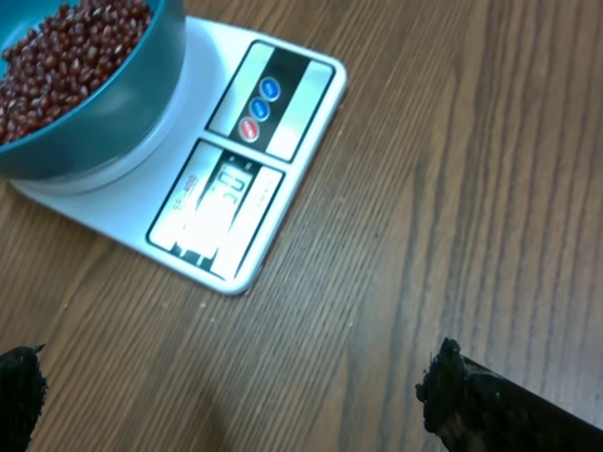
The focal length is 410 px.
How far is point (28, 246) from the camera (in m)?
0.27
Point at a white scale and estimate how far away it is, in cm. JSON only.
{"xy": [186, 200], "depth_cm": 22.9}
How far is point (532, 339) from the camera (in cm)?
18.8
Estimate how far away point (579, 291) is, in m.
0.19
